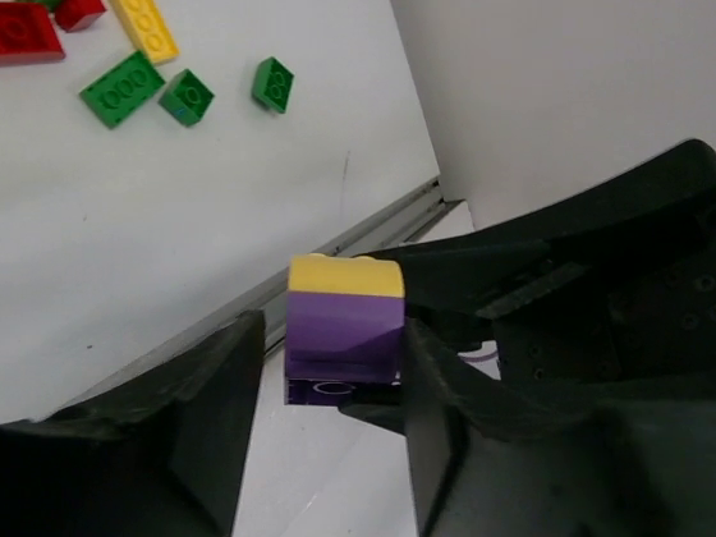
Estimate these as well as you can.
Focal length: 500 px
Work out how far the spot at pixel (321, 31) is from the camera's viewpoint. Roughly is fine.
The spot at pixel (321, 31) sits about 59cm away.

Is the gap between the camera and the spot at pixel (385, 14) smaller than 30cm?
no

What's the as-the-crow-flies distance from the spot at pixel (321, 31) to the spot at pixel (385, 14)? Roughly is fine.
Estimated: 16cm.

